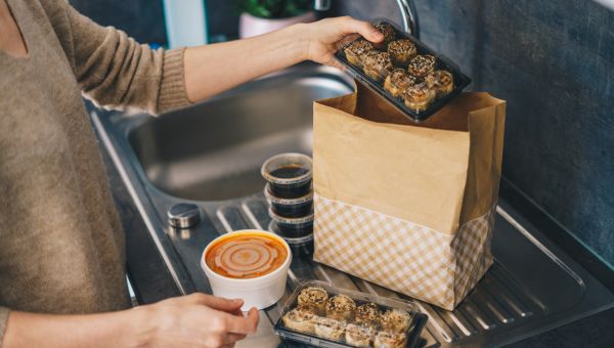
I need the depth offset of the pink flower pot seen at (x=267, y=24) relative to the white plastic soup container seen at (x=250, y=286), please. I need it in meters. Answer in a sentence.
The pink flower pot seen at (x=267, y=24) is 0.67 metres farther back.

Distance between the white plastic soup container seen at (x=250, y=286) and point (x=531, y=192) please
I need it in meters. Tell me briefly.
Straight line: 0.49 metres.

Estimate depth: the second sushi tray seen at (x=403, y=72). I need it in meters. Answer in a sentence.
I'd say 1.37 metres.

